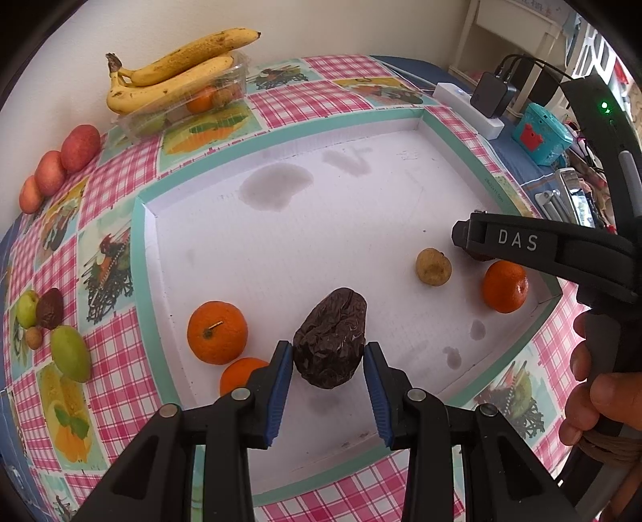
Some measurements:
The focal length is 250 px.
Depth reading at pixel [233, 270]?
Approx. 162 mm.

distance from camera to pixel [221, 282]?
Approx. 159 mm.

What is the range offset of pixel [445, 346] behind pixel [158, 359]?
Approx. 32 mm.

Tell me the distance between pixel [487, 352] and pixel [470, 270].
Approx. 66 mm.

Taking 300 mm as the threshold, is pixel [480, 298] beyond it from the camera? Answer yes or no.
No.

Need depth of pixel [487, 352] from the camera.
Approx. 151 mm.

